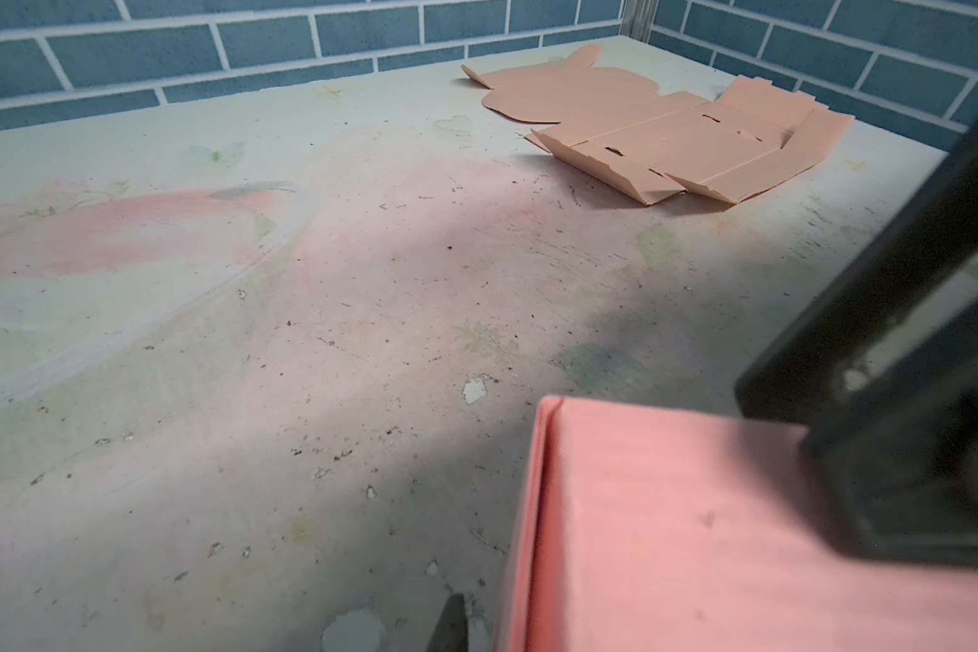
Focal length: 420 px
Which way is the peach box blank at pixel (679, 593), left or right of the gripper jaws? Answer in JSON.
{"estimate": "right"}
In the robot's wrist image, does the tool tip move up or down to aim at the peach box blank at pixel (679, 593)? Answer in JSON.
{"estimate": "up"}
